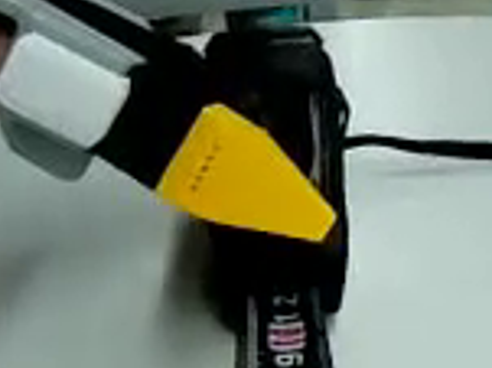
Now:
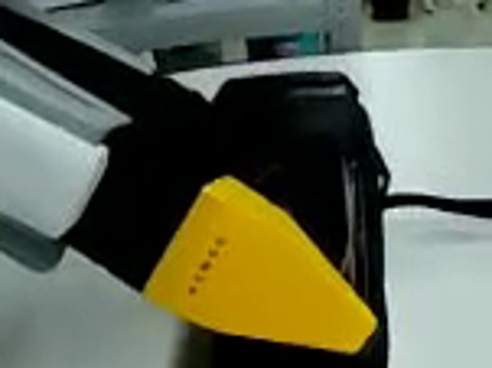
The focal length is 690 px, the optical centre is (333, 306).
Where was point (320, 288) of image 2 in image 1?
[292, 188]
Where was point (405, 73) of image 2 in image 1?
[382, 40]
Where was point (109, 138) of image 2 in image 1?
[130, 73]
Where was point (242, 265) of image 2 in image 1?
[231, 169]
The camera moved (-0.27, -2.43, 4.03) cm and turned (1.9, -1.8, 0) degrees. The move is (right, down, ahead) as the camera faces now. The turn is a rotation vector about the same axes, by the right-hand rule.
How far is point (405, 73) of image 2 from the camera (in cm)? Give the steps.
Match in image 1: (382, 40)
Lens distortion: too large to triangulate
Estimated depth ≈ 47.9 cm
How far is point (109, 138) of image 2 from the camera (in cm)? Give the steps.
Match in image 1: (130, 73)
Lens distortion: too large to triangulate
Estimated depth ≈ 13.5 cm
